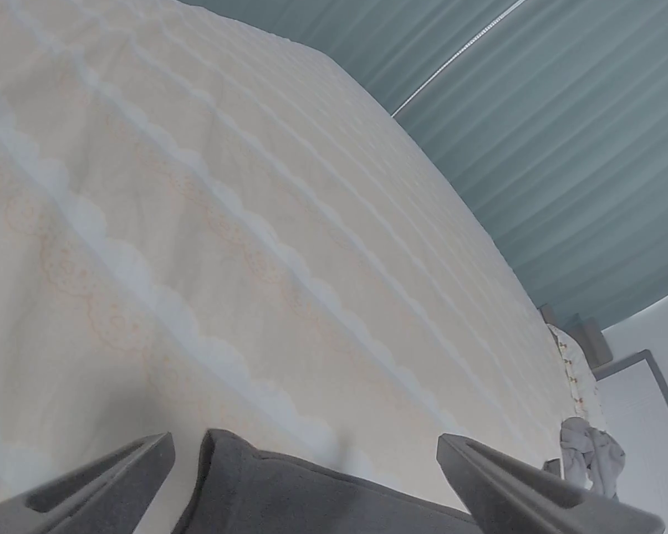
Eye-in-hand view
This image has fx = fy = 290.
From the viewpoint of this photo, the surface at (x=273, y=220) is 18.4 cm away.
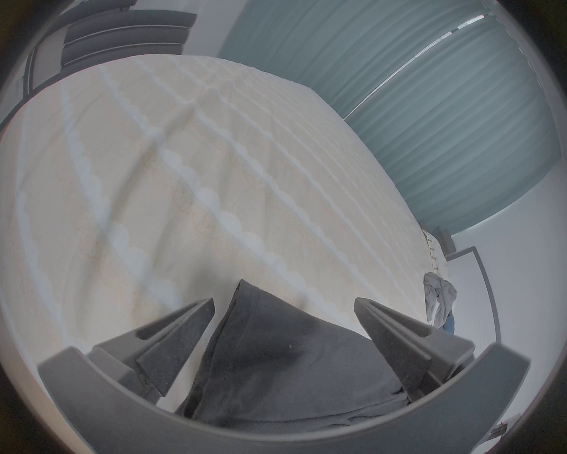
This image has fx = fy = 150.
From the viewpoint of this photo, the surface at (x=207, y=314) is 7.9 cm away.
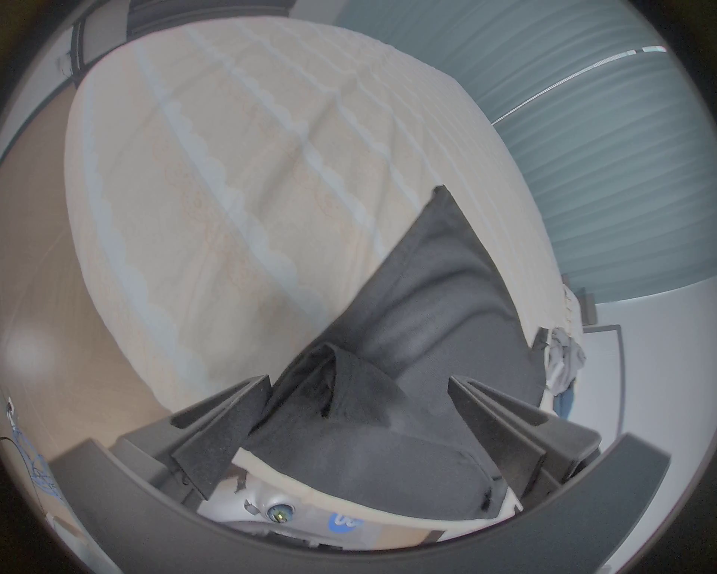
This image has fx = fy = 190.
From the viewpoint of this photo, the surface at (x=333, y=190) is 14.1 cm away.
